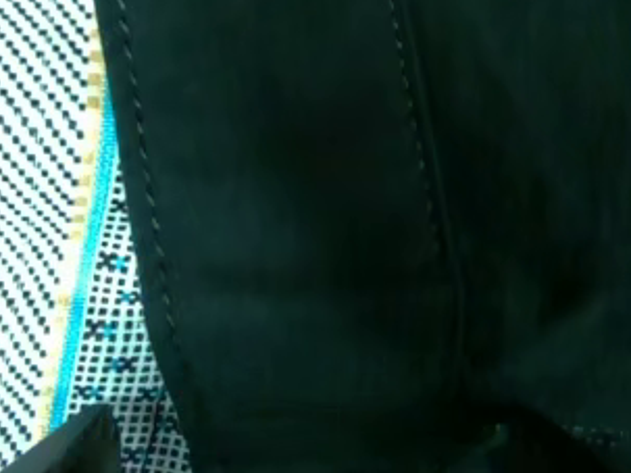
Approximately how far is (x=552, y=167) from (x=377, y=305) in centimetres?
3.6

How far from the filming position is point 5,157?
0.087 meters

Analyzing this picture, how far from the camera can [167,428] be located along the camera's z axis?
0.102 meters

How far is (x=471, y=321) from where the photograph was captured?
110mm

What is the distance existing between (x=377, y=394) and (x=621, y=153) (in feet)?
0.184

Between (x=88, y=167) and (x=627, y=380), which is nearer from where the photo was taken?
(x=88, y=167)

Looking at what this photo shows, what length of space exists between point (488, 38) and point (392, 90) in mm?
18

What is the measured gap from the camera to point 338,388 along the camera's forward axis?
0.349ft

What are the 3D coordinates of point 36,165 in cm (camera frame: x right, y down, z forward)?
(-3.7, -0.9, 8.8)

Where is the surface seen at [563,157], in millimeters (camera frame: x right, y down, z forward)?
(40, -13, 108)

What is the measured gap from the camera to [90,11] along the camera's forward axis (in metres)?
0.086

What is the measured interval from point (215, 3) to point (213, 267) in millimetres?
37

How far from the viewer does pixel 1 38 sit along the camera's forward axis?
84 millimetres

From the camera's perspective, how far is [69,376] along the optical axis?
9.6cm

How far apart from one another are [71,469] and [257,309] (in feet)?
0.109

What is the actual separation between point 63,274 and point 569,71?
0.082m

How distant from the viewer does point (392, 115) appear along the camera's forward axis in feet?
0.331

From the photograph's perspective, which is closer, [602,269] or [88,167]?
[88,167]

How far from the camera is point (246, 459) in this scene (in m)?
0.106

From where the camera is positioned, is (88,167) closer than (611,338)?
Yes

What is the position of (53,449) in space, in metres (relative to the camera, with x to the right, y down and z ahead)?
(-0.030, 0.024, 0.079)
